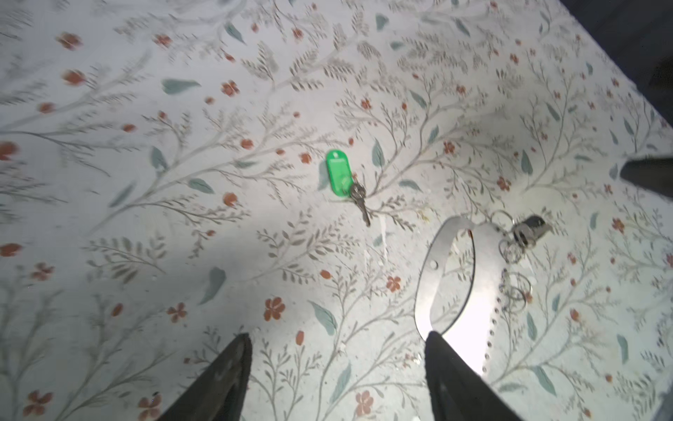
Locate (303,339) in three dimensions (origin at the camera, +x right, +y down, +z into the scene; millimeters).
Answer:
(-26, 94, 185)

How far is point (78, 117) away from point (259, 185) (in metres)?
0.158

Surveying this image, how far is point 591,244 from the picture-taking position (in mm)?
275

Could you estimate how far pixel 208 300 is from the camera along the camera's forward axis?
179mm

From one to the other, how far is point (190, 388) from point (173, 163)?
0.190 metres

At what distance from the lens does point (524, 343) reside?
0.222 meters

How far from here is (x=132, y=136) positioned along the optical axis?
0.667 feet

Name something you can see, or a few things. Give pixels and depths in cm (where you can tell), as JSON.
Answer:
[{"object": "keyring", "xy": [484, 285]}, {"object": "green tag", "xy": [339, 174], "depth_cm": 23.1}]

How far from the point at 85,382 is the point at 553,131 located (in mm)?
530

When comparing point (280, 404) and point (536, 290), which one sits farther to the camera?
point (536, 290)

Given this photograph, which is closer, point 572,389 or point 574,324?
point 572,389

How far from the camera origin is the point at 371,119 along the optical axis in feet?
0.861

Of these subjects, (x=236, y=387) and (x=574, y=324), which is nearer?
(x=236, y=387)

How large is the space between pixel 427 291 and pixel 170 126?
0.272m

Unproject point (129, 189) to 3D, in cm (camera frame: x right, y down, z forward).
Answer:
(-16.8, -1.6, 19.1)

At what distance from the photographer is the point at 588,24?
462mm

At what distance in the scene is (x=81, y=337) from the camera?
0.519ft

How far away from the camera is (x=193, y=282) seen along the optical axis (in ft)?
0.593
